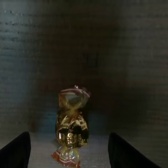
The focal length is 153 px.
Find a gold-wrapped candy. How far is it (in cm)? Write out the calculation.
Location: (71, 125)
Opposite edges: (55, 124), (88, 128)
Size in pixels = sqrt((88 - 55)^2 + (128 - 124)^2) = 33 px
Actual size: about 2.0 cm
Distance = focal length * actual size / size in pixels = 153 * 2.0 / 33 = 9.3 cm
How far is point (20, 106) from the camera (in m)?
0.099
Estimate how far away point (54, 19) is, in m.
0.078
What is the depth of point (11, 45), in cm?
8.3
